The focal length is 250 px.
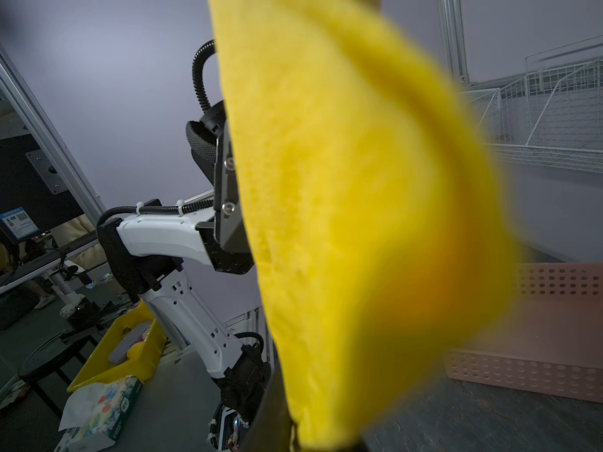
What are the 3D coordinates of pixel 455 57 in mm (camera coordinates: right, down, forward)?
(417, -428, 672)

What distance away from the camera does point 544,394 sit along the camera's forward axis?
402 mm

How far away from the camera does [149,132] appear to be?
63.2 centimetres

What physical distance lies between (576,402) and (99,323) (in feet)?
4.87

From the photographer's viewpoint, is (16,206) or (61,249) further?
(61,249)

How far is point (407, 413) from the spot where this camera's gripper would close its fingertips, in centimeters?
47.0

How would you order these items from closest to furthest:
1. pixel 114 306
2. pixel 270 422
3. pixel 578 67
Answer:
pixel 270 422, pixel 578 67, pixel 114 306

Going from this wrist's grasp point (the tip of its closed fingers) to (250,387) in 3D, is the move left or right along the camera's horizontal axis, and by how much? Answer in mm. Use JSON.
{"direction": "left", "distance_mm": 90}

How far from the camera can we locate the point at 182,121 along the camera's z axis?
636mm

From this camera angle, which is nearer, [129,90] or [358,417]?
[358,417]

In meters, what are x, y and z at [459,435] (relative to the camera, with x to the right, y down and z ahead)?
(0.241, 0.301, 0.397)

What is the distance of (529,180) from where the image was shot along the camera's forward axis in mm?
627

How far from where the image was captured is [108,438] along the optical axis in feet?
1.93

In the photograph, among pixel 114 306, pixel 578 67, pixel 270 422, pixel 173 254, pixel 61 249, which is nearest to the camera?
pixel 270 422

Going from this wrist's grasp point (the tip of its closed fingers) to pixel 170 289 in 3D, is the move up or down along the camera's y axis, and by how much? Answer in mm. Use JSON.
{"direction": "down", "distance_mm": 50}

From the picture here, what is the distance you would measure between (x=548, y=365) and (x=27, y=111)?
1.08 metres

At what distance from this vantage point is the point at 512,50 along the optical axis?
1.794 ft

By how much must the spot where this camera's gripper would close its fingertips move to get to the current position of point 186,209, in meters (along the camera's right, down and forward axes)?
(-0.141, -0.067, 0.218)

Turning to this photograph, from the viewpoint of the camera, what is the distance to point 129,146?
63.5 cm

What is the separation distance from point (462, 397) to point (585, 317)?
0.896 ft

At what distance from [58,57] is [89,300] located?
1.00 metres

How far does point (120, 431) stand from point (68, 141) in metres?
0.67

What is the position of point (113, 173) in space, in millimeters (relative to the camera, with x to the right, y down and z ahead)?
(-486, -127, 649)

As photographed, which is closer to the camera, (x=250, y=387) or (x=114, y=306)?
(x=250, y=387)

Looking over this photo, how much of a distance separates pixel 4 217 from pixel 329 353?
933 mm

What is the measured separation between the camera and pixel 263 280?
0.253ft

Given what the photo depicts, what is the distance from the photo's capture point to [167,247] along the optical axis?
1.104 feet
